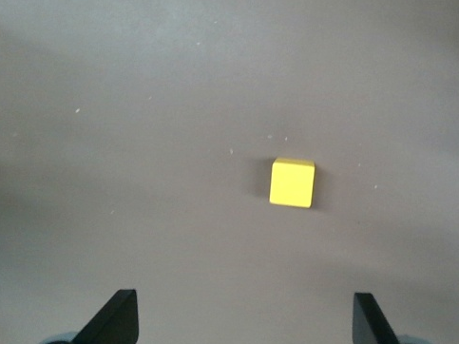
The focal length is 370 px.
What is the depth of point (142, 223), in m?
0.518
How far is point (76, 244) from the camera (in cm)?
53.3
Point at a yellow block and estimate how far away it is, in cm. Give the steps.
Location: (293, 175)
Opposite edges: (271, 180), (313, 184)
Apparent span = sqrt((313 - 271)^2 + (184 - 180)^2) = 42 px
Actual span ≈ 5.1 cm
Distance = focal length * actual span / apparent span = 370 * 5.1 / 42 = 44.9 cm
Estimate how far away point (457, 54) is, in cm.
44.0
